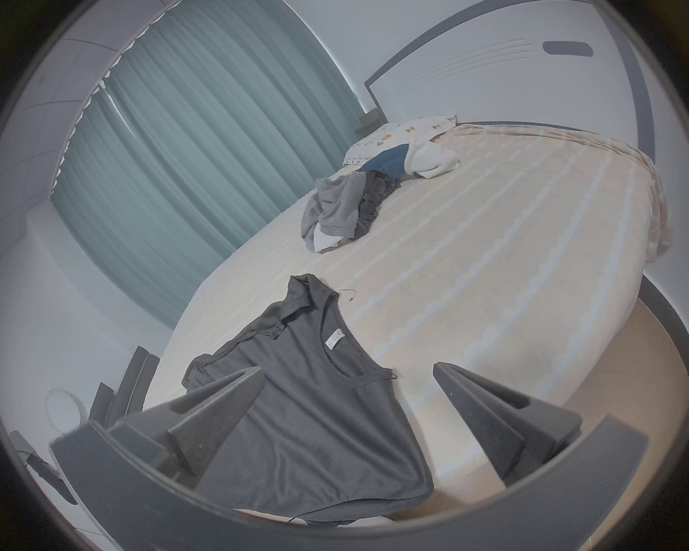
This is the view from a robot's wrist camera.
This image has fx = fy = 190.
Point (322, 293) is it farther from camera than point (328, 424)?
Yes.
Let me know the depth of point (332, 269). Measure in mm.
408 mm.
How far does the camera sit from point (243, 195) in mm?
1408 mm.
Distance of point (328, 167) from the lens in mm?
1468 mm.
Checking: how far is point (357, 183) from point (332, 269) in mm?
231 mm.
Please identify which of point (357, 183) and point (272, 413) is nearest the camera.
Point (272, 413).
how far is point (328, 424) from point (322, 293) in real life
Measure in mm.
212 mm.
